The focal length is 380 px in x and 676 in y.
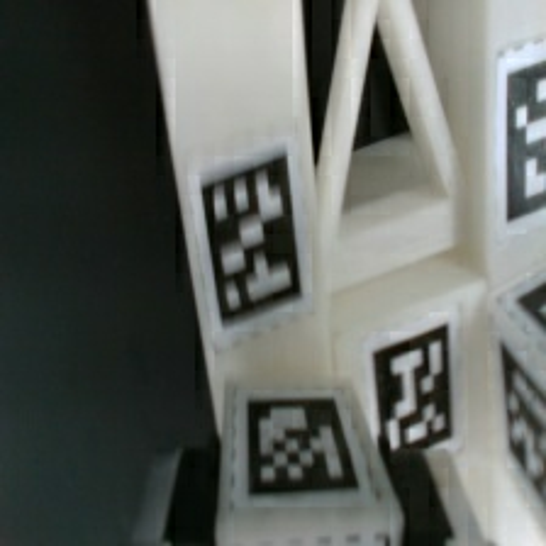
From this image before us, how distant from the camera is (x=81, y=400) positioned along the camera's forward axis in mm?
196

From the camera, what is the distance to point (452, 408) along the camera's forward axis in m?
0.10

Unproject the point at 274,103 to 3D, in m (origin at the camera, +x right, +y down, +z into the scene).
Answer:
(-0.001, -0.021, 0.085)

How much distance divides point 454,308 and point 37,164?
0.17 m

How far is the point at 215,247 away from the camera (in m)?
0.09

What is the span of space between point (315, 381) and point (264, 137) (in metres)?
0.04

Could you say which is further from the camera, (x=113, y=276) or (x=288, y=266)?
(x=113, y=276)

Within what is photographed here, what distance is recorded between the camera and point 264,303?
92 millimetres

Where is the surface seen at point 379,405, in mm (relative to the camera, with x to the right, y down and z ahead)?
(26, 20, 99)

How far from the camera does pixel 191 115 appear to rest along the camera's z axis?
85mm

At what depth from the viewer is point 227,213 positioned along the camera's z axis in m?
0.09

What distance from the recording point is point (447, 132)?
101 millimetres

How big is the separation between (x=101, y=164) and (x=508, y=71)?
15.7cm

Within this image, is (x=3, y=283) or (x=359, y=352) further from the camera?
(x=3, y=283)

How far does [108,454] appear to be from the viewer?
0.664 feet

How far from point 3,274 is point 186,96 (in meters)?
0.15

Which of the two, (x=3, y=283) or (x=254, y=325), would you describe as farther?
(x=3, y=283)

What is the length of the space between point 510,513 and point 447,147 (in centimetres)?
5.4

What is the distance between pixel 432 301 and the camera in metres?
0.10

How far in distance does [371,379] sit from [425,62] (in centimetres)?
4.7

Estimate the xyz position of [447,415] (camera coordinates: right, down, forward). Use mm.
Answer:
(44, 22, 101)
